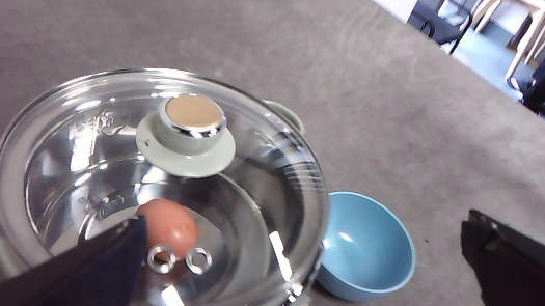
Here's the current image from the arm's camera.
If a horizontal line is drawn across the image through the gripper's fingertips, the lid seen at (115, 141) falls above it.
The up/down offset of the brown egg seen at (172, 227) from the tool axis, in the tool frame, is 128 millimeters down.
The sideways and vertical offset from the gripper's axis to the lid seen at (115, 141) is 164 millimeters left and 78 millimeters down.
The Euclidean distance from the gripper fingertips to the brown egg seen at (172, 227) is 264 millimeters.
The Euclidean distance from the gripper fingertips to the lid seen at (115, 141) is 320 millimeters.
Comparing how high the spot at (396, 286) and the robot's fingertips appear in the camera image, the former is lower.
